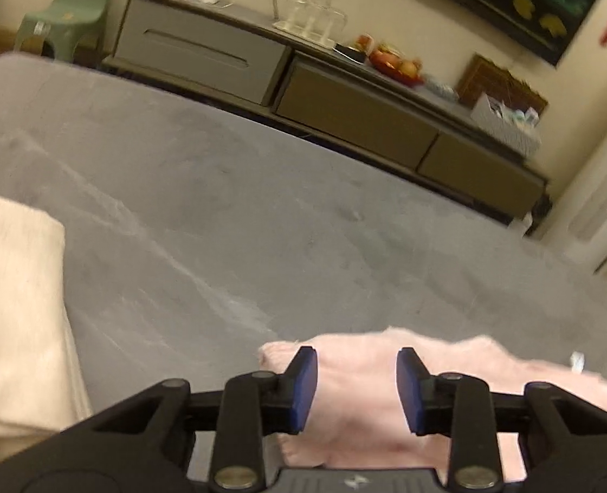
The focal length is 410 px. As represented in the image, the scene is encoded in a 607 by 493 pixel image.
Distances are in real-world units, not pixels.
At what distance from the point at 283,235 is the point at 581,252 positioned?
177.9 centimetres

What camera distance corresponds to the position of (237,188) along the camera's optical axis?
38.3 centimetres

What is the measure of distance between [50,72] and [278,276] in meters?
0.42

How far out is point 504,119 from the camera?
4.271 ft

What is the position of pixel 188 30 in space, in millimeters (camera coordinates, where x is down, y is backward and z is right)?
(-731, -1194, -410)

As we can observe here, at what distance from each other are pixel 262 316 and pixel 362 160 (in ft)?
4.08

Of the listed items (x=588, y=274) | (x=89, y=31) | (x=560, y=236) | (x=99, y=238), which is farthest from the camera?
(x=560, y=236)

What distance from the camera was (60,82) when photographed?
1.351 feet

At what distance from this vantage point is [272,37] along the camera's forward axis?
3.955ft

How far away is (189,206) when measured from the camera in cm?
33.4

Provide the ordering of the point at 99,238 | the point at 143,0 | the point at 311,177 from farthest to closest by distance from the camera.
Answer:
the point at 143,0 > the point at 311,177 > the point at 99,238

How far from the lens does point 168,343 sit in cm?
22.8

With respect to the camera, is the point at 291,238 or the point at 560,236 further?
the point at 560,236

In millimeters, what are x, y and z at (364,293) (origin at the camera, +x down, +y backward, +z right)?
(40, -337, 51)

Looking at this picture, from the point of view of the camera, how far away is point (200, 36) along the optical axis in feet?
3.96

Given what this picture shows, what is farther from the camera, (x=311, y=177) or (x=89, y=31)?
(x=89, y=31)

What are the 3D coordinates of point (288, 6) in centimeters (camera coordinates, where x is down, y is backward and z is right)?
(-91.3, -134.7, -8.5)

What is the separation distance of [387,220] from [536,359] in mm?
228

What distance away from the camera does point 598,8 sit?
4.063ft

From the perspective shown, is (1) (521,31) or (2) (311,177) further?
(1) (521,31)

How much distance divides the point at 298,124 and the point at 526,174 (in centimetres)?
92.5

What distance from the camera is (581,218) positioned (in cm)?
153.8

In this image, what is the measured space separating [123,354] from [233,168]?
0.806ft
